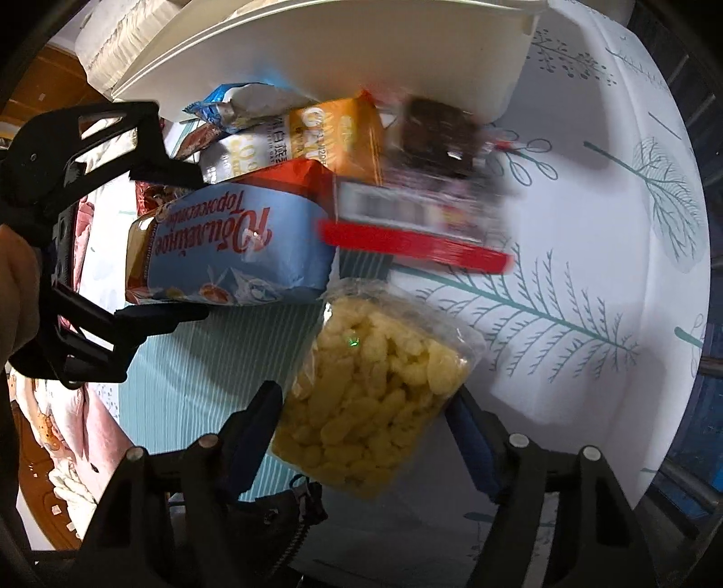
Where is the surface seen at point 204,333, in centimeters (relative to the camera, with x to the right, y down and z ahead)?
(-10.9, 1.5, 16.8)

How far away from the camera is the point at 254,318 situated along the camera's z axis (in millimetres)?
158

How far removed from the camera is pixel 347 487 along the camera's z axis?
0.107 metres

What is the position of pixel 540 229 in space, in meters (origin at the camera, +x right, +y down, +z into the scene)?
(0.092, -0.042, 0.118)

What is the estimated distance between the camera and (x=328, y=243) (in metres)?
0.110

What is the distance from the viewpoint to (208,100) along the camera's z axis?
9.4 centimetres

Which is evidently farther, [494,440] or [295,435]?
[295,435]

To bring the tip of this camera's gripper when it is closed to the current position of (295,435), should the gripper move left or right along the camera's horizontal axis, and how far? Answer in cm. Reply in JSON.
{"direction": "left", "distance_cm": 3.0}

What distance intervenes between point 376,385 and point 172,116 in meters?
0.296

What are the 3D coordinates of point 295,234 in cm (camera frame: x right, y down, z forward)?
(-2.7, -3.0, 10.5)

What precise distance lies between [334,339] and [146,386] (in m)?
0.219

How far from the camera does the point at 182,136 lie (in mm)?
186

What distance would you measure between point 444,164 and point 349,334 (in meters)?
0.094

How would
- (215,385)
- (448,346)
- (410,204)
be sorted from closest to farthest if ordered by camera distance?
(448,346) → (410,204) → (215,385)

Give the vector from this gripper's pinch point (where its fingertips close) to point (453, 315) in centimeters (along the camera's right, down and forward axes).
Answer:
(4.3, -3.4, 0.0)

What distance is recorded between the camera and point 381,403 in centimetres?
10.4

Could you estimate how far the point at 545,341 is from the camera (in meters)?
0.117

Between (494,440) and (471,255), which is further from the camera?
(471,255)

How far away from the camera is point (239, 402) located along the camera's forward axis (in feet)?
0.530

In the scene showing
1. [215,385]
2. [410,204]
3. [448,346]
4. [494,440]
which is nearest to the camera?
[494,440]

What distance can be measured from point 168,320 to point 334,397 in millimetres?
97

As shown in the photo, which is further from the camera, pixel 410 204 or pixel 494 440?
pixel 410 204

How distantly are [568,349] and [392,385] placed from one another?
0.095 m

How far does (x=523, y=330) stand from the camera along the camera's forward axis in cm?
12.0

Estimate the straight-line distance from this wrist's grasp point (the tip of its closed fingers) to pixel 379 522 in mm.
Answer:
98

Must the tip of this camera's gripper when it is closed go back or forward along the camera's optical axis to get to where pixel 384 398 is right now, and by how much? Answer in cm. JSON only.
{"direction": "back", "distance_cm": 2.5}
